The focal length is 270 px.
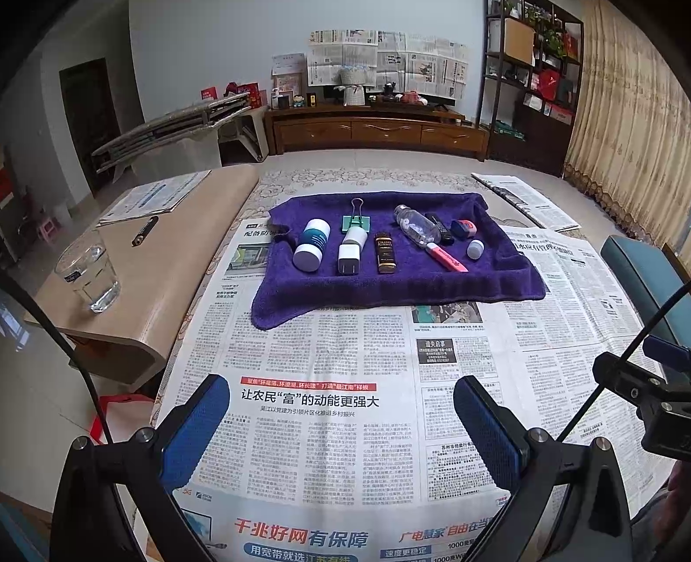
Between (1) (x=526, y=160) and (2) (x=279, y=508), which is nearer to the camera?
(2) (x=279, y=508)

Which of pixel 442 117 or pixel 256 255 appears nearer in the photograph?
pixel 256 255

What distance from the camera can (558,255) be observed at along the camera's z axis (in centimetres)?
37.5

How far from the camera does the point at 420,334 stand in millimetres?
278

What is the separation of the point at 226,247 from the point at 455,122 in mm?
2255

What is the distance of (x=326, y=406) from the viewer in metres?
0.224

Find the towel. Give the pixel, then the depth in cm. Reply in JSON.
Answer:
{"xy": [389, 281], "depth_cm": 28.9}

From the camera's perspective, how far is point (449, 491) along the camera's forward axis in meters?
0.161

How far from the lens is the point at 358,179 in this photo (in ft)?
1.874

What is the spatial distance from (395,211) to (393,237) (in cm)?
4.6

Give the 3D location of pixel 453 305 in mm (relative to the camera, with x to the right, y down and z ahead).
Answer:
(131, 28, 307)

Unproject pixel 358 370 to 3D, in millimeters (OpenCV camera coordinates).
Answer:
(12, 86, 251)

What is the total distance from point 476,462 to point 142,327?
0.368m

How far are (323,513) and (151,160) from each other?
1.710m

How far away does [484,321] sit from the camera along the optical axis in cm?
28.8

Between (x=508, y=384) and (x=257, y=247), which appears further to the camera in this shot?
(x=257, y=247)

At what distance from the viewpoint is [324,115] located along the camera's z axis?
5.961ft

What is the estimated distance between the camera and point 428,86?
1.669m
